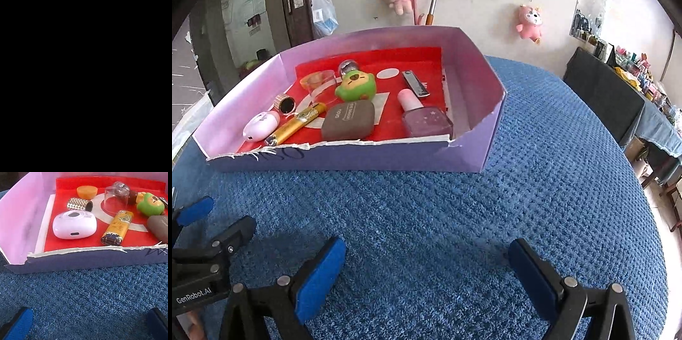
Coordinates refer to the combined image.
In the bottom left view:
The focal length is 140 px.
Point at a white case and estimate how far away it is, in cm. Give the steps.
Position in the image: (74, 224)
Opposite edges: (52, 224), (97, 224)
Size in the image = 97 - 52 = 45 px
Physical size ~ 5.0 cm
Distance = focal length * physical size / size in the image = 140 * 5.0 / 45 = 15.6 cm
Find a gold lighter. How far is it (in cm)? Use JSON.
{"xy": [118, 227], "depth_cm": 15.7}
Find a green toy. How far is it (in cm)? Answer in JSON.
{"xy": [149, 204], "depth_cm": 17.6}
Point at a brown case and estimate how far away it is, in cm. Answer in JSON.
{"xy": [165, 228], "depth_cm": 15.4}
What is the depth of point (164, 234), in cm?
15.2
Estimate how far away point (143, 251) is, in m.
0.106
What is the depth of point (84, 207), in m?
0.176
